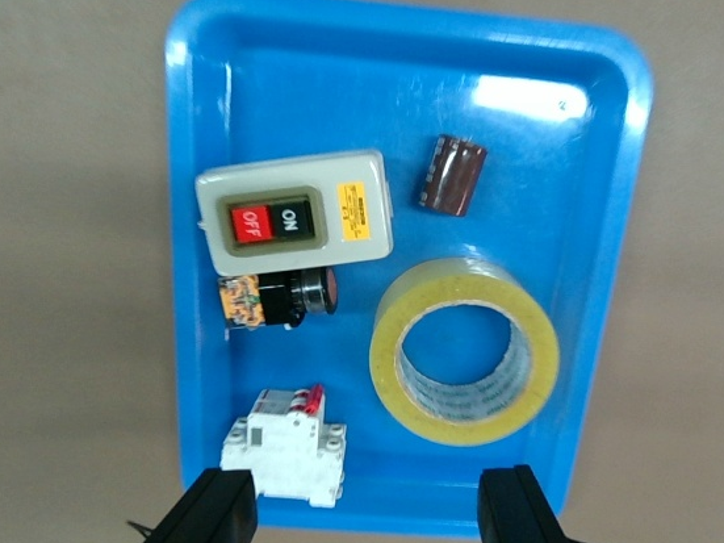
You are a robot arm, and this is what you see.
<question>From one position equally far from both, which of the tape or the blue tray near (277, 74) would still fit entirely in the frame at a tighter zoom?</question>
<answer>the tape</answer>
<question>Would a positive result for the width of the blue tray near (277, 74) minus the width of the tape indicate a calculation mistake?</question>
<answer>no</answer>
